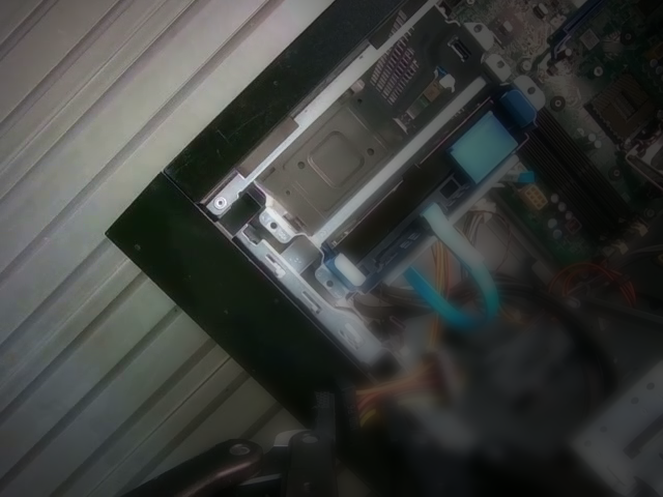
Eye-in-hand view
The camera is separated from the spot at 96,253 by 0.337 m.
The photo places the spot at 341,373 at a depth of 0.173 m.
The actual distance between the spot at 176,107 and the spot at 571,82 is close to 0.316 m.
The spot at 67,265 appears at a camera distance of 0.337 m.
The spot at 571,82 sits 0.322 m from the camera.
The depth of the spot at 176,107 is 0.328 m.
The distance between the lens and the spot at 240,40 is 0.325 m.
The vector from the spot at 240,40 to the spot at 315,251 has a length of 0.227 m.
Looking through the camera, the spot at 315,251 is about 0.188 m away.
